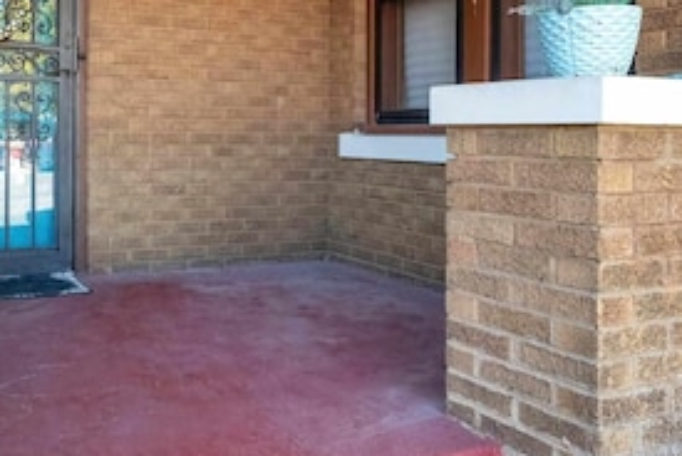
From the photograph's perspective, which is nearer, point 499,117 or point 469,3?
point 499,117

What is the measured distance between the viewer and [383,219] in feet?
15.4

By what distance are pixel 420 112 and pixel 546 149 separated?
263 centimetres

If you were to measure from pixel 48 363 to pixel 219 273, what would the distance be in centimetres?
186

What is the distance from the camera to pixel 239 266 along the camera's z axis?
471cm

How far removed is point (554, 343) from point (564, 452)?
26cm

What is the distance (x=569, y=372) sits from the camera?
6.76 feet

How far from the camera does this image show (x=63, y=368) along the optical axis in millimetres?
2589

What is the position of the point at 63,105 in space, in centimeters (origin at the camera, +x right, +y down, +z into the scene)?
(-162, -71, 412)

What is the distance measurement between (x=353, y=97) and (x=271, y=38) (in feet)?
2.16

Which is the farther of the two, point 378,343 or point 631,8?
point 378,343

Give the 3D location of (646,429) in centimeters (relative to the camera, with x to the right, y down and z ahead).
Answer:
(71, 47, 210)

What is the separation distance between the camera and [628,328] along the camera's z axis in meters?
2.03

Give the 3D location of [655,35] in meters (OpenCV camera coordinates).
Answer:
(1.21, -0.78, 3.23)

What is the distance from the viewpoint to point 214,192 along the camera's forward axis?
4657mm

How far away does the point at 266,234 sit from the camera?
490 cm

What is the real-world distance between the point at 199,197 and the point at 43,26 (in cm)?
141

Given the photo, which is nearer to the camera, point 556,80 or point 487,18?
point 556,80

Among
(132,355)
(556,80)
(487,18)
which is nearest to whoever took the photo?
(556,80)

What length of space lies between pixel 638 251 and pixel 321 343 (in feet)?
4.61

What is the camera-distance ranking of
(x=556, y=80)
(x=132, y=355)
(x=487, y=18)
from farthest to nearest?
(x=487, y=18)
(x=132, y=355)
(x=556, y=80)

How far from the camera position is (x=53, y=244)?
166 inches

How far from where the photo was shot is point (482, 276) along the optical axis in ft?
7.46
